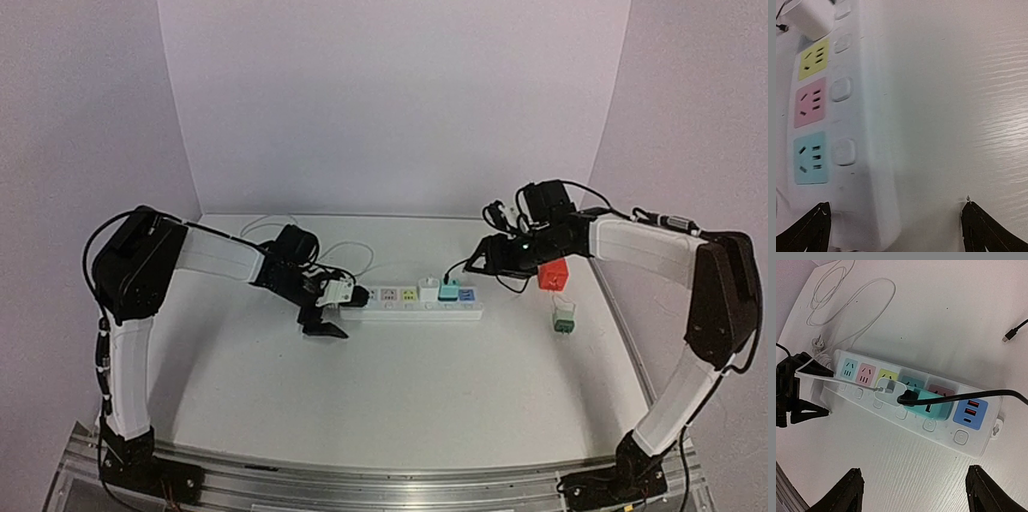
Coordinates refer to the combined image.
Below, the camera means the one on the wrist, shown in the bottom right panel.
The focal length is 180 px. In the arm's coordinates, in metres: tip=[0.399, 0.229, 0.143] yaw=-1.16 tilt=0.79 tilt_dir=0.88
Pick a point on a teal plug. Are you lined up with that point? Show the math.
Teal plug: at (934, 406)
Going straight down, the gripper lands at: (956, 451)
Error right in the image ≈ -0.010 m
Error up in the image ≈ 0.049 m
Image right, in the arm's axes = (cos(yaw), sin(yaw)) = (cos(-1.16), sin(-1.16)) = (0.399, -0.917)
Image up, in the arm's axes = (-sin(yaw), cos(yaw)) = (0.917, 0.399)
Move = error right × image right + error up × image up = -0.010 × (0.399, -0.917) + 0.049 × (0.917, 0.399) = (0.041, 0.029) m
Goal = tip + move = (0.399, 0.229) + (0.041, 0.029) = (0.440, 0.258) m
Length of the move = √(0.041² + 0.029²) = 0.050 m
Lined up (within 0.02 m)? 0.050 ≥ 0.02, so no
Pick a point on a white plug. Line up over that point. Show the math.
White plug: at (891, 388)
Going straight down, the gripper lands at: (956, 451)
Error right in the image ≈ -0.061 m
Error up in the image ≈ 0.072 m
Image right, in the arm's axes = (cos(yaw), sin(yaw)) = (cos(-1.16), sin(-1.16)) = (0.399, -0.917)
Image up, in the arm's axes = (-sin(yaw), cos(yaw)) = (0.917, 0.399)
Move = error right × image right + error up × image up = -0.061 × (0.399, -0.917) + 0.072 × (0.917, 0.399) = (0.042, 0.085) m
Goal = tip + move = (0.399, 0.229) + (0.042, 0.085) = (0.441, 0.314) m
Length of the move = √(0.042² + 0.085²) = 0.095 m
Lined up already (within 0.02 m)? 0.095 ≥ 0.02, so no
